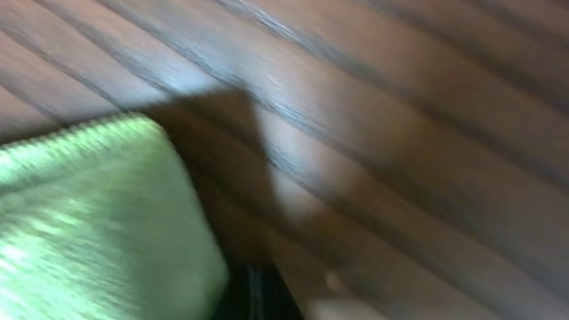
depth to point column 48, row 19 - 8.2 cm
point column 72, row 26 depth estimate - 8.2 cm
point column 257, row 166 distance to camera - 8.5 cm
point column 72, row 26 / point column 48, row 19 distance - 0.7 cm
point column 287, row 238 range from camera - 9.1 cm
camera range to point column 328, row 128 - 7.9 cm
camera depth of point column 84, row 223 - 7.7 cm
